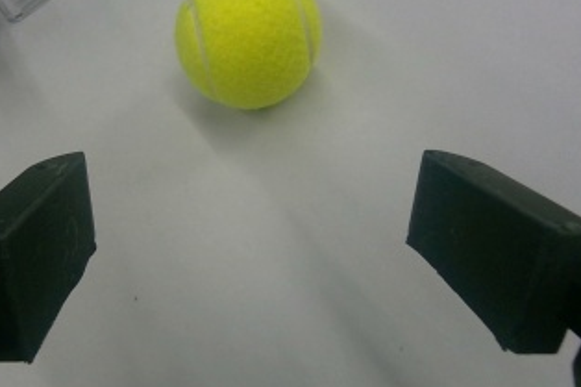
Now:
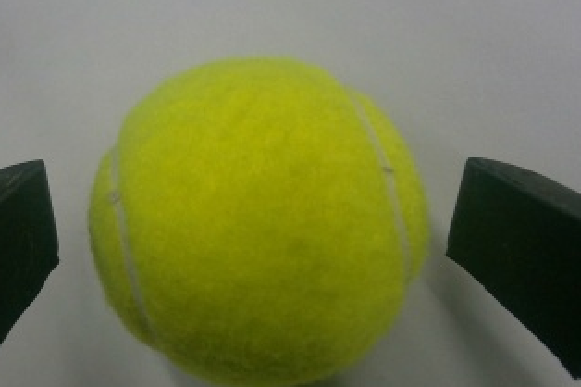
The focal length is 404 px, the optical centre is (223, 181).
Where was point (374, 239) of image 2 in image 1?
[288, 9]
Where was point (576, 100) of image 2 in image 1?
[423, 0]
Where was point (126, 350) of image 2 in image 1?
[184, 135]
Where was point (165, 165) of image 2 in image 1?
out of view
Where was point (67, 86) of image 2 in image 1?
[142, 18]
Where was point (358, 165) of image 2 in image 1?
out of view
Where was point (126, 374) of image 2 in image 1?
[184, 146]
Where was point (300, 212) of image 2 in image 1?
out of view
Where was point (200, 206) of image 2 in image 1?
out of view
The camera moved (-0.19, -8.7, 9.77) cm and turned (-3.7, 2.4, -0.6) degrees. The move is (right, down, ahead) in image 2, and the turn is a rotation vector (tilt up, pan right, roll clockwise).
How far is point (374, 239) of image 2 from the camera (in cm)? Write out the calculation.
Same point in image 1: (288, 9)
Lens distortion: small
Corrected for the turn = (288, 9) rotated by (3.7, -2.4, 0.6) degrees = (274, -21)
Shift in y = -21 − 239 = -260 px
Pixels from centre = -21 − 181 = -202 px
Depth = (focal length × move down − pixels from centre × move ahead) / shift = (404 × (-8.7) − (-202) × 9.77) / (-260) = (-3514.8 − (-1973.54)) / (-260) = -1541.26 / (-260) = 5.9 cm
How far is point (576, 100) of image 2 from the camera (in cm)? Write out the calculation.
Same point in image 1: (423, 0)
Lens distortion: small
Corrected for the turn = (423, 0) rotated by (3.7, -2.4, 0.6) degrees = (410, -26)
Shift in x = 410 − 576 = -166 px
Pixels from centre = 410 − 223 = 187 px
Depth = (focal length × move right − pixels from centre × move ahead) / shift = (404 × (-0.19) − 187 × 9.77) / (-166) = (-76.76 − 1826.99) / (-166) = -1903.75 / (-166) = 11.5 cm
